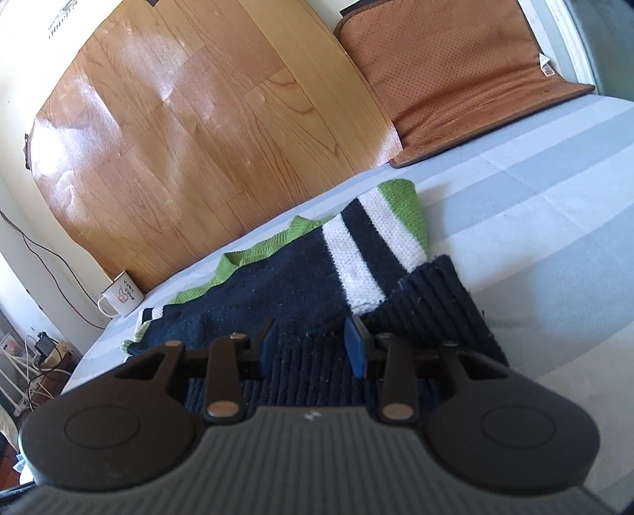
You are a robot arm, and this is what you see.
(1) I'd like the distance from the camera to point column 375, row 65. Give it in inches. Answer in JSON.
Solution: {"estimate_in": 12.8}
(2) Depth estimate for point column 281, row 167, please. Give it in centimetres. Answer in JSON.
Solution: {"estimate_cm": 41.7}
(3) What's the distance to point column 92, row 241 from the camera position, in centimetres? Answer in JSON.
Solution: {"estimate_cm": 50.1}
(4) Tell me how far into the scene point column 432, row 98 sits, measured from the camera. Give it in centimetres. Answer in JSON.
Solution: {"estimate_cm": 34.1}
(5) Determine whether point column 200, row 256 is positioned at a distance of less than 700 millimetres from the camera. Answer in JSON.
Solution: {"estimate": true}
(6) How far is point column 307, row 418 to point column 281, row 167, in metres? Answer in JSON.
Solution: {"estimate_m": 0.405}
